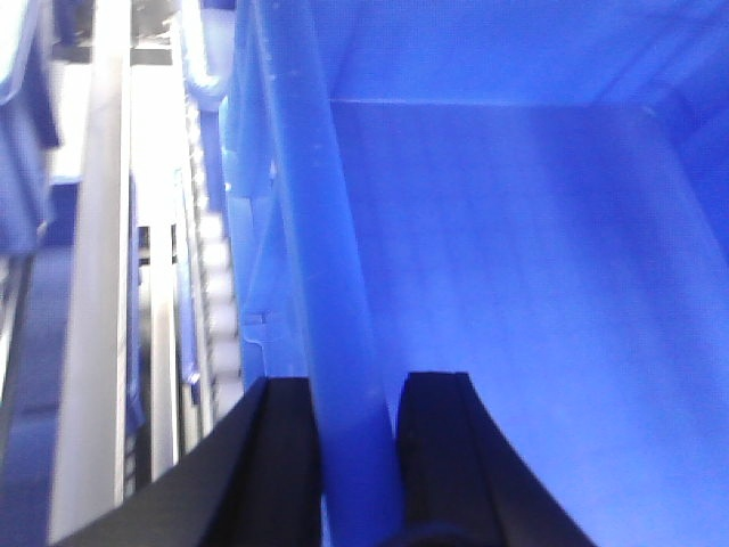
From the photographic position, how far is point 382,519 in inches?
3.61

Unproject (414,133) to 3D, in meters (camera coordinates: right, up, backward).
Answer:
(0.039, 0.072, -0.354)

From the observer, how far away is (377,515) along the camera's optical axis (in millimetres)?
92

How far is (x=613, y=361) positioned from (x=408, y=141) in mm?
177

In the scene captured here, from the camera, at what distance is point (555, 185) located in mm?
365

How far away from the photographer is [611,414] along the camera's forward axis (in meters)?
0.31

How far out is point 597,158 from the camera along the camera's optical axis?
38.2cm

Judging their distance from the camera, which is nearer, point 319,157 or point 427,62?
point 319,157

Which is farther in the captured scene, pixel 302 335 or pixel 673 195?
pixel 673 195

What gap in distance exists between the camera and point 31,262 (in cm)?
45.2

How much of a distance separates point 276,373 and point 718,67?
13.02 inches

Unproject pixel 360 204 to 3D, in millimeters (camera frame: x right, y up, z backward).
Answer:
(5, 26, -334)

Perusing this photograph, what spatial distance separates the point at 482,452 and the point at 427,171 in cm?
27.3

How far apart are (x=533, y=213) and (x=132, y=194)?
1.069ft

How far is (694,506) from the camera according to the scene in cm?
29.9

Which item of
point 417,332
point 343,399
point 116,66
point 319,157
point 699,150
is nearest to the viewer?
point 343,399

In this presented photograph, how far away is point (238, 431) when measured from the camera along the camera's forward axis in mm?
90
